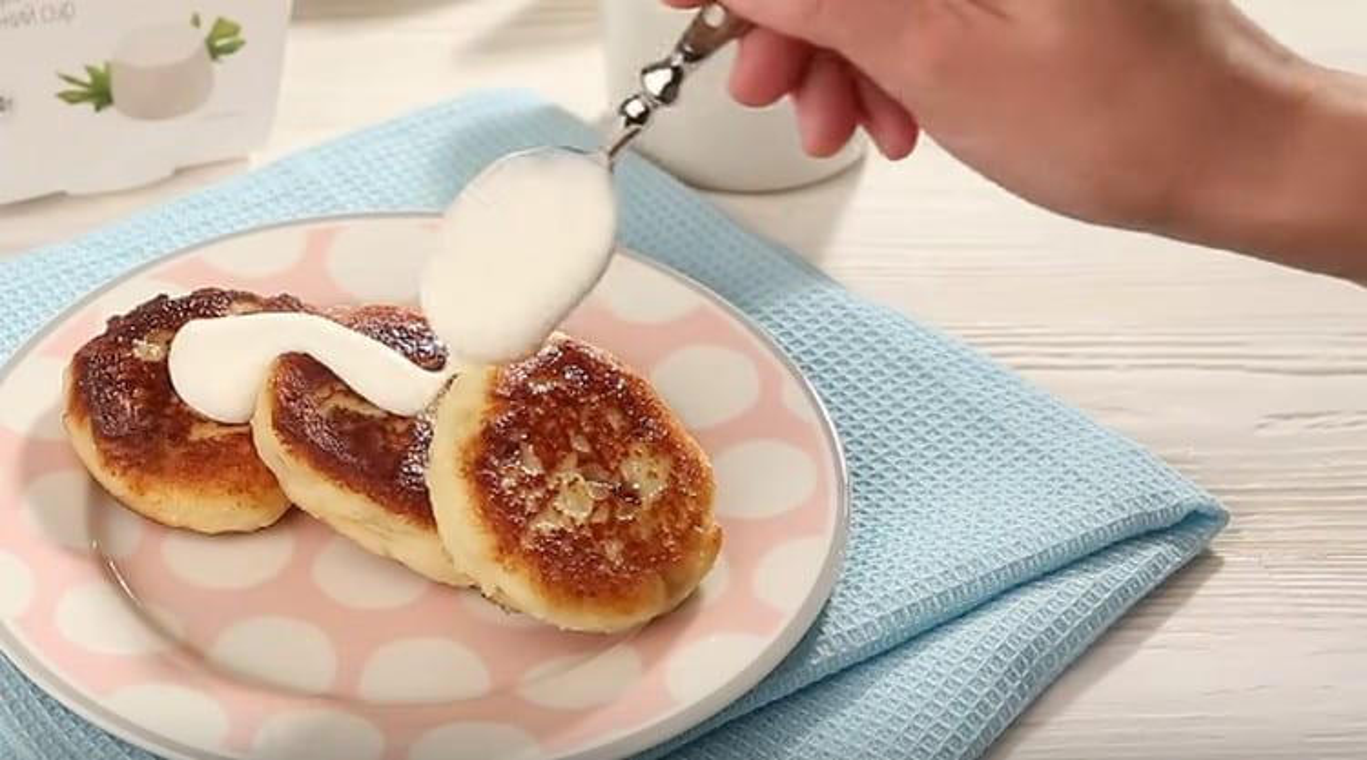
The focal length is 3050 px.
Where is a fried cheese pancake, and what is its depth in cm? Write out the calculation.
Location: (573, 489)
Edges: (452, 383), (686, 595)
Size in pixels = sqrt((686 - 452)^2 + (595 - 383)^2) = 316 px
True size: about 7.0 cm
Depth = focal length * true size / size in pixels = 3050 * 7.0 / 316 = 67.6 cm
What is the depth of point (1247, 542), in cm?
73.9
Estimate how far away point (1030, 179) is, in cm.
65.3
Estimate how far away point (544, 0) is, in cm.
95.1
